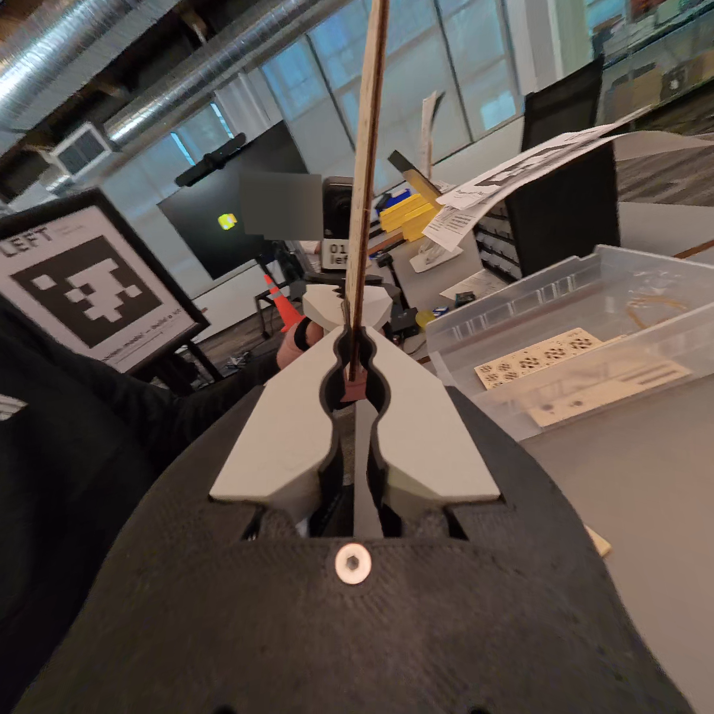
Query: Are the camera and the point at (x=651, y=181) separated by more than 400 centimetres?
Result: No.
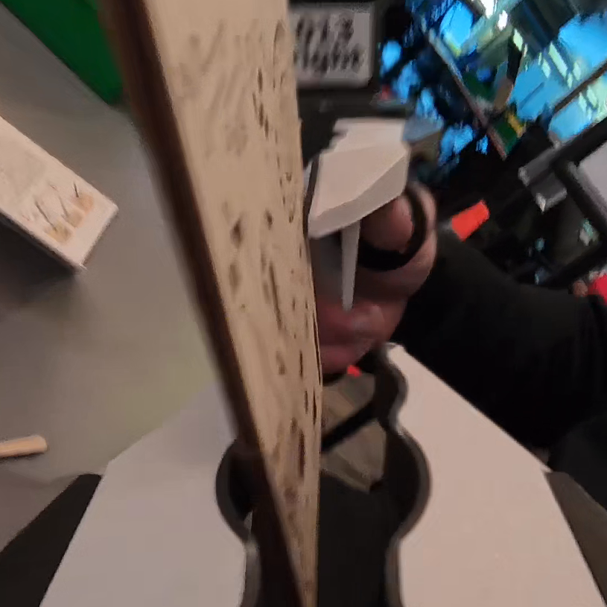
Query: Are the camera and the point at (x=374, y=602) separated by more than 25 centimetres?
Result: Yes.
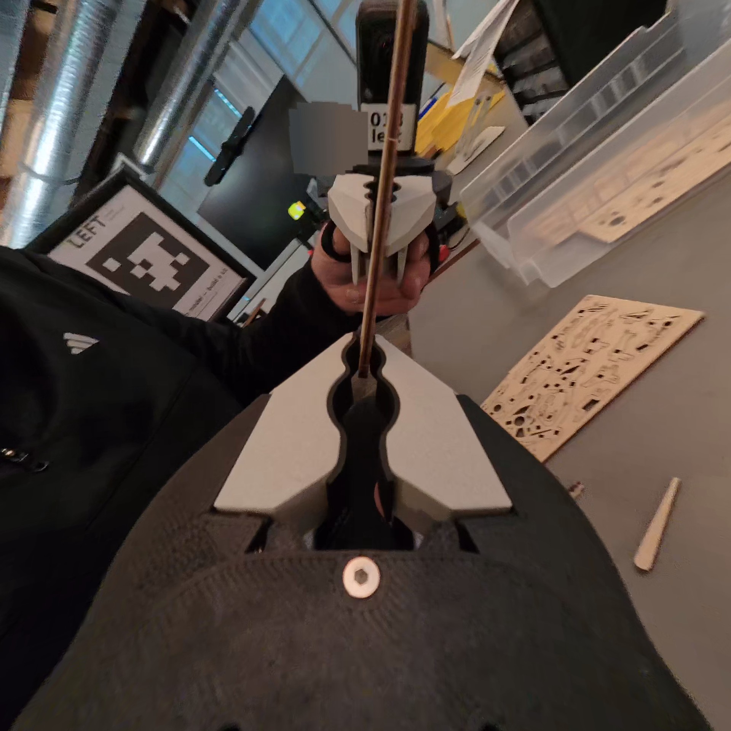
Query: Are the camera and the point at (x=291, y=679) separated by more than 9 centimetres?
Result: No.
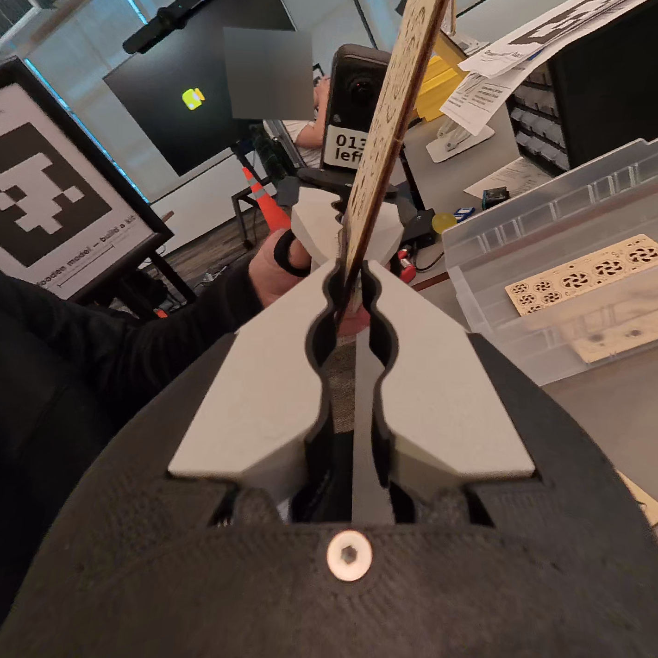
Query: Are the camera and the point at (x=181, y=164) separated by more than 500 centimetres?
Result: No.
